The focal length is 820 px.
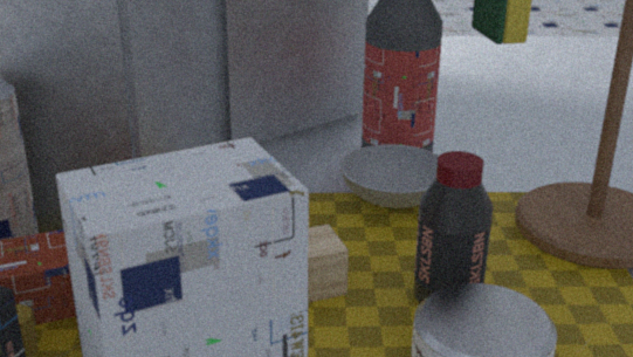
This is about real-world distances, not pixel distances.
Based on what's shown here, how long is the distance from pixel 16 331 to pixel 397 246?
30.6 cm

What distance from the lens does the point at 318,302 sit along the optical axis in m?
0.566

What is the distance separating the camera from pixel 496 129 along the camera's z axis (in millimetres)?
846

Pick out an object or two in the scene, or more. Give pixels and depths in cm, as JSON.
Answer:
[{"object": "bowl", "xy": [390, 173], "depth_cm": 73.5}, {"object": "box", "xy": [192, 311], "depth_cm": 36.3}, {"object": "can", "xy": [483, 344], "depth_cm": 46.9}]

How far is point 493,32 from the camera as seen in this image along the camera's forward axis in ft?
2.419

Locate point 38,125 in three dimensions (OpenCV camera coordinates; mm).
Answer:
(-204, -38, 601)

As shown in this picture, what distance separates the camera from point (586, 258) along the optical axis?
60.5 centimetres

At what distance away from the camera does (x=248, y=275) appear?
36.9 centimetres

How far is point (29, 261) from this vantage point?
1.755 feet

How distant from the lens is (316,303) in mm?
565

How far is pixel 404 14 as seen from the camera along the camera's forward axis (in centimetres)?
71.2

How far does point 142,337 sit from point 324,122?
514mm

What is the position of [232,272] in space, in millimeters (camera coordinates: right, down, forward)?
(-37, 42, 364)
